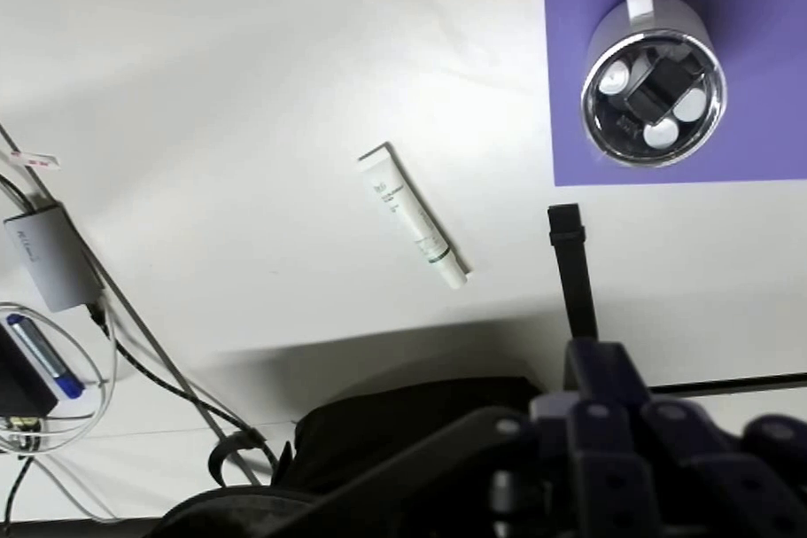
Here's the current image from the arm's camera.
Checking the mug against the grey adapter, the one with less depth is the mug.
The estimated length of the grey adapter is 10.0 cm.
The z-distance from the camera to the pen is 76.6 cm.
The straight-line distance between the pen located at (43, 354) and the mug located at (653, 100) is 74.4 cm.
